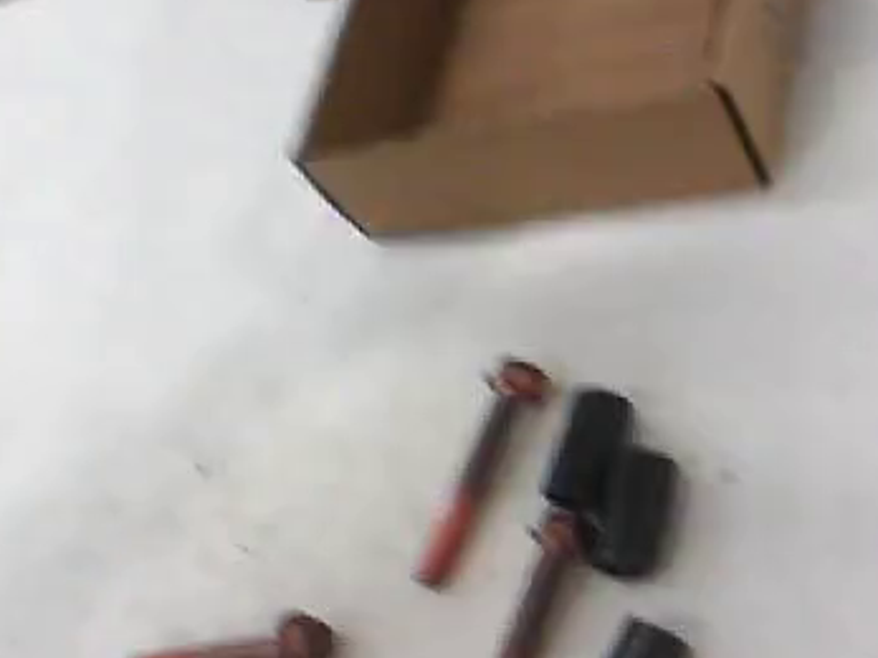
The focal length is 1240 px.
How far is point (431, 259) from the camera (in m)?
0.386
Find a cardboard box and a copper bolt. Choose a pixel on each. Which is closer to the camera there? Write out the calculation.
Cardboard box: at (565, 41), depth ≈ 39.5 cm
Copper bolt: at (299, 649), depth ≈ 33.4 cm
Comparison: 33.4 < 39.5
Closer: copper bolt
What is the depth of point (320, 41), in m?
0.449
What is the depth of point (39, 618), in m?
0.393
